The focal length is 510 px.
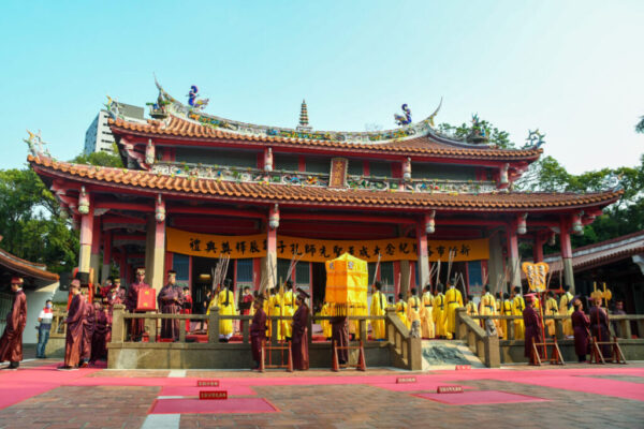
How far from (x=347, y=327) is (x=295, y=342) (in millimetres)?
1090

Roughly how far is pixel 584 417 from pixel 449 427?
4.85ft

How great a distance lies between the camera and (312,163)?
17078 millimetres

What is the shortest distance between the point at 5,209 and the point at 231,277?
2325cm

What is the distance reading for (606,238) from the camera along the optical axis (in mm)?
27547

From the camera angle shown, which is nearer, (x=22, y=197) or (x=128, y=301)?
(x=128, y=301)

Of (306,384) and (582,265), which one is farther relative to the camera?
(582,265)

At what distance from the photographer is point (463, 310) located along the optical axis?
12.0 metres

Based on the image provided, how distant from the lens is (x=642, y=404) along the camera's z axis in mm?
5637

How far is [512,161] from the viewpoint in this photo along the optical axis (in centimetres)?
1766

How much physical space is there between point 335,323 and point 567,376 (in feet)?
14.0

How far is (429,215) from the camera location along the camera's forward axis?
14.9 meters

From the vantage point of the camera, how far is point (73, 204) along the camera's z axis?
13.2 metres

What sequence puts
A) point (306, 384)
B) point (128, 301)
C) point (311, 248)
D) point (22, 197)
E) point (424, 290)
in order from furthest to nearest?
point (22, 197), point (311, 248), point (424, 290), point (128, 301), point (306, 384)

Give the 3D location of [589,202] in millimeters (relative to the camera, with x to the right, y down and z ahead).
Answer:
(7836, -361, 15039)

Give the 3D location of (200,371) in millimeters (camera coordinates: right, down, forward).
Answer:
(-2222, 2868, 9375)

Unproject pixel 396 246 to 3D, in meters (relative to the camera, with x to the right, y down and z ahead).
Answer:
(2.35, 1.00, 16.17)

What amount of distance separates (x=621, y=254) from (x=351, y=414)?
14.2 metres

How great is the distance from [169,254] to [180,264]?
1.50 ft

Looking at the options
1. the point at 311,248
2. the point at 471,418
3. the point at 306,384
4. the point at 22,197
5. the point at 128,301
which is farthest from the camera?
the point at 22,197

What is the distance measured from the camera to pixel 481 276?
16766 millimetres

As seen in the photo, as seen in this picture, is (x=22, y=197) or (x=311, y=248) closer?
(x=311, y=248)

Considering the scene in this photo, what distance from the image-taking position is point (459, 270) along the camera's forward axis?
667 inches
